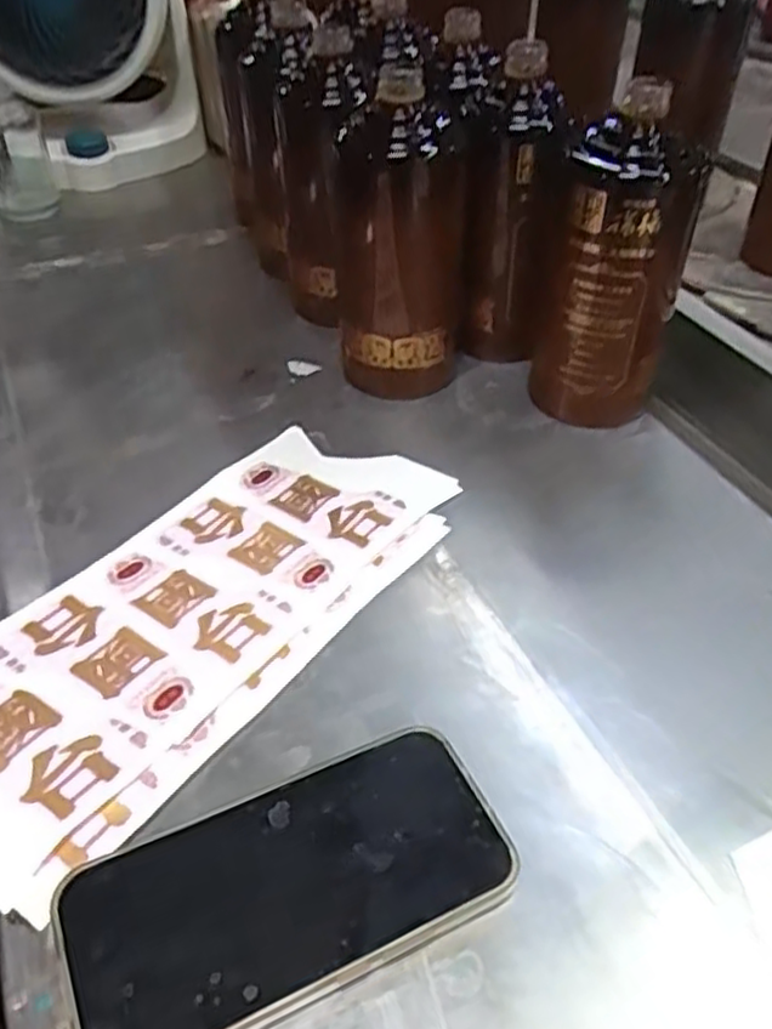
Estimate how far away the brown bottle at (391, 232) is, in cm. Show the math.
Opposite edges: (400, 65), (400, 398)
Actual size ≈ 21.3 cm
Size in pixels = 398 - 65 = 333 px
Focal length ≈ 810 px
Depth = focal length · actual size / size in pixels = 810 · 21.3 / 333 = 51.8 cm
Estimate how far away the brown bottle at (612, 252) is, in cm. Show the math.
Opposite edges: (650, 77), (583, 427)
Actual size ≈ 21.7 cm
Size in pixels = √((650 - 583)² + (427 - 77)²) = 356 px
Depth = focal length · actual size / size in pixels = 810 · 21.7 / 356 = 49.4 cm
